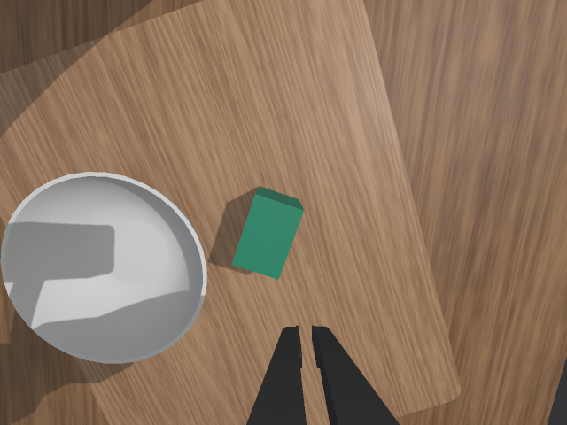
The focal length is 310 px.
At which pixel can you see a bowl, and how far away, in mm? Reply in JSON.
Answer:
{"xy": [104, 267], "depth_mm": 277}

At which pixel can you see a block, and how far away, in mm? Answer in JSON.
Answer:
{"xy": [268, 233], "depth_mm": 225}

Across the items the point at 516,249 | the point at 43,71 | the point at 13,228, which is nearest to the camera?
the point at 13,228

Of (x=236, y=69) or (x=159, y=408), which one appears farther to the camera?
(x=159, y=408)

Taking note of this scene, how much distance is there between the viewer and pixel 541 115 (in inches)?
10.37

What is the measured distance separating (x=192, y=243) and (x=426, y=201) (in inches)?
8.02

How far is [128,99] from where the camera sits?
25.4cm

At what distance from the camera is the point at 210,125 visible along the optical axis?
0.259m

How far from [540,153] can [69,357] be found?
1.528ft

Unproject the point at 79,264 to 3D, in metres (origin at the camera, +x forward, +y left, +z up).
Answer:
(0.269, 0.175, -0.045)

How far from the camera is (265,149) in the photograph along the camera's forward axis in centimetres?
26.4

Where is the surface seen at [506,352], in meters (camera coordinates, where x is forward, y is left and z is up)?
(0.306, -0.218, -0.137)

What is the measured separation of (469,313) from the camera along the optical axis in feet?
0.976

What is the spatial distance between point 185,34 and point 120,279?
0.214m

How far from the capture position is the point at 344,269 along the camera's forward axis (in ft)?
0.938

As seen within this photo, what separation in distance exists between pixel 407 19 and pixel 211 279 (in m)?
0.271

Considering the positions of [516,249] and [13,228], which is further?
[516,249]

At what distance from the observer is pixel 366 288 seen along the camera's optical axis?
0.951 feet

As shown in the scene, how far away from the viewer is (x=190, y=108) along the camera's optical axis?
0.256 metres
